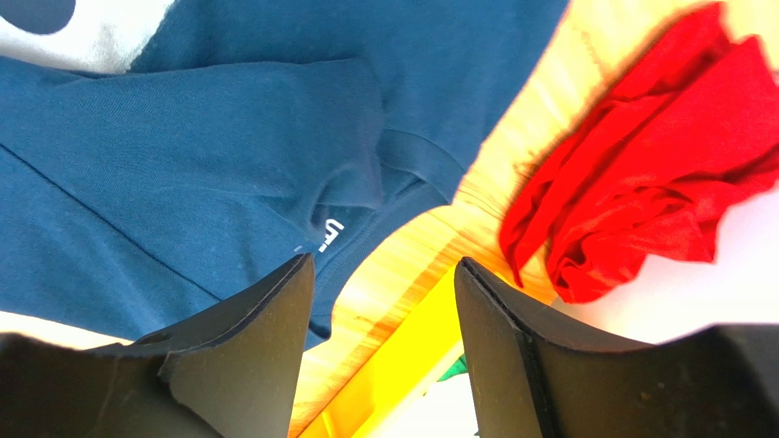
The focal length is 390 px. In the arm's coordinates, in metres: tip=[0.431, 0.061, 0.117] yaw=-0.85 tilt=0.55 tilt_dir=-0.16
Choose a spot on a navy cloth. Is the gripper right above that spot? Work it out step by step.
Navy cloth: at (193, 165)
Where the gripper would land: (325, 185)
Gap right in the picture ≈ -0.061 m
Gap up in the picture ≈ 0.016 m
Picture right, in the arm's axes = (cos(yaw), sin(yaw)) = (cos(-0.85), sin(-0.85)) = (0.660, -0.751)
Picture up, in the arm's axes = (-sin(yaw), cos(yaw)) = (0.751, 0.660)
Move = gap right * picture right + gap up * picture up = -0.061 * (0.660, -0.751) + 0.016 * (0.751, 0.660) = (-0.028, 0.056) m
Target = tip + move = (0.431, 0.061) + (-0.028, 0.056) = (0.403, 0.117) m
Length of the move = sqrt((-0.028)^2 + 0.056^2) = 0.063 m
Lined up (within 0.02 m)? 0.063 >= 0.02, so no
